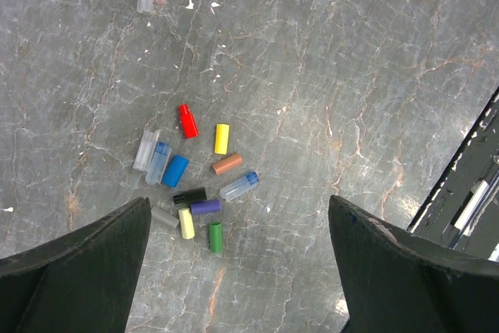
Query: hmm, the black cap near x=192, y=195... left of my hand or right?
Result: For the black cap near x=192, y=195, it's left.
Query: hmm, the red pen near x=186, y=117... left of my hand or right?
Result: For the red pen near x=186, y=117, it's left.
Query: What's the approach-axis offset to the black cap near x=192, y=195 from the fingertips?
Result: About 9.3 centimetres.
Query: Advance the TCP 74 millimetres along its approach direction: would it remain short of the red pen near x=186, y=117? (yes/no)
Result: yes
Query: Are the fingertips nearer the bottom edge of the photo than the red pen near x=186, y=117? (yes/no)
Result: Yes.
